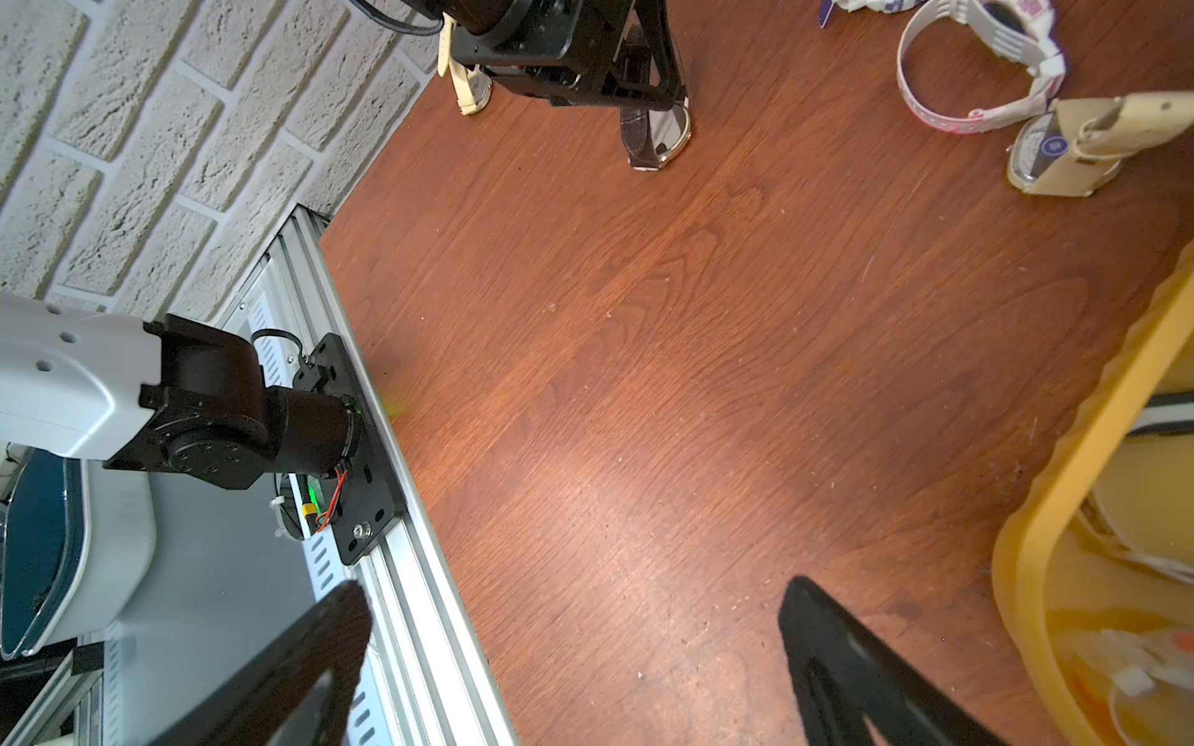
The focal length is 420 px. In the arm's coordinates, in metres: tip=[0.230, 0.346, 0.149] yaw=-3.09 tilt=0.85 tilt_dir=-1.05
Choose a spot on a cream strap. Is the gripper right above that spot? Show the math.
Cream strap: pixel (1026, 50)
Where the gripper would land: (707, 545)
Error right in the image ≈ 0.154 m
Error up in the image ≈ 0.196 m
Image right, in the arm's axes = (cos(yaw), sin(yaw)) = (cos(-3.09), sin(-3.09)) = (-0.999, -0.052)
Image up, in the arm's axes = (-sin(yaw), cos(yaw)) = (0.052, -0.999)
Move = error right * image right + error up * image up = 0.154 * (-0.999, -0.052) + 0.196 * (0.052, -0.999) = (-0.144, -0.204) m
Goal = tip + move = (0.230, 0.346) + (-0.144, -0.204) = (0.086, 0.142) m
Length of the move = sqrt((-0.144)^2 + (-0.204)^2) = 0.250 m
Lined up (within 0.02 m)? 0.250 >= 0.02, so no
